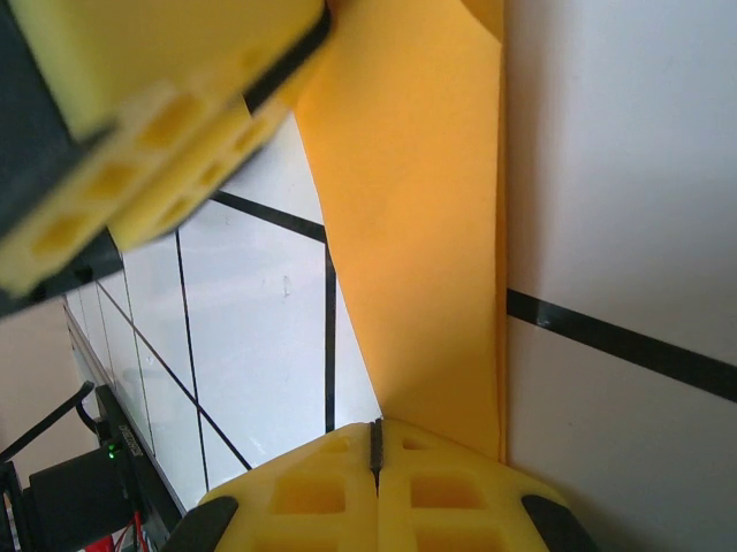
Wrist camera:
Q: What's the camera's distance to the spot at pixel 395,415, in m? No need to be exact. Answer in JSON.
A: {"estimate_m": 0.09}
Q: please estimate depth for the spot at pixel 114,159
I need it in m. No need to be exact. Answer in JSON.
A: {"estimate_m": 0.05}
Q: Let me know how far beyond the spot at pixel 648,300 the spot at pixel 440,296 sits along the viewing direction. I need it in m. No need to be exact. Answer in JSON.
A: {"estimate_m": 0.02}
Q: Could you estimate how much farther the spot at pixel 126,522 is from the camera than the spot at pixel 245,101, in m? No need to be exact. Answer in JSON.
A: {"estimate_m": 0.25}
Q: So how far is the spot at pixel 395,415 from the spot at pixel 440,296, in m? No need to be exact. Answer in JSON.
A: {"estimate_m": 0.03}
